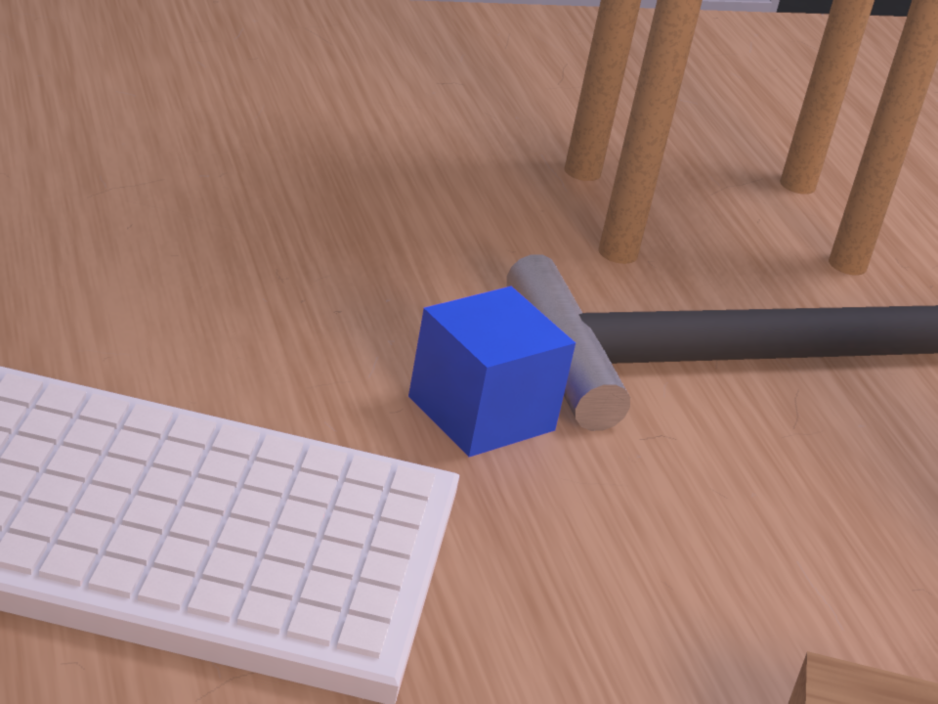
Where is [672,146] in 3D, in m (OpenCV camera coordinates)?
(0.123, -0.124, 1.063)

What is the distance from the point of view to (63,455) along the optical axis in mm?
706

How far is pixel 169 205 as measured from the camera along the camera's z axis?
0.912 metres

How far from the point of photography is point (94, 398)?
74.0 centimetres

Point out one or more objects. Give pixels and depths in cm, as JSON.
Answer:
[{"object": "hammer", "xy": [704, 336], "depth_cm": 85.3}]

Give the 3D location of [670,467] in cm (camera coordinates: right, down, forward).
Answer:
(9.1, 5.2, 79.4)

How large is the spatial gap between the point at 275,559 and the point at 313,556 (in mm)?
16

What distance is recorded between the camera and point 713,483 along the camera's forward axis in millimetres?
789

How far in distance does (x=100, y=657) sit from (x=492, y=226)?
384 mm

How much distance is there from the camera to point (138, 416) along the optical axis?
0.735m

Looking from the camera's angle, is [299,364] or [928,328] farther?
[928,328]

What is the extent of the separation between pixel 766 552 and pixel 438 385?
161mm

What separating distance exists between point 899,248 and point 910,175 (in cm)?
9.9

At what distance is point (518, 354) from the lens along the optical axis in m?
0.761

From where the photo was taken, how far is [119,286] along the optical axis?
0.842m

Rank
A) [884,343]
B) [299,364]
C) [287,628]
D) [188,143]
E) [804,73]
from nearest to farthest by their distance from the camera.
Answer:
[287,628]
[299,364]
[884,343]
[188,143]
[804,73]

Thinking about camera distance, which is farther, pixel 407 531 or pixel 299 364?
pixel 299 364

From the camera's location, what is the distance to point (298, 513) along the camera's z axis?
0.700 m
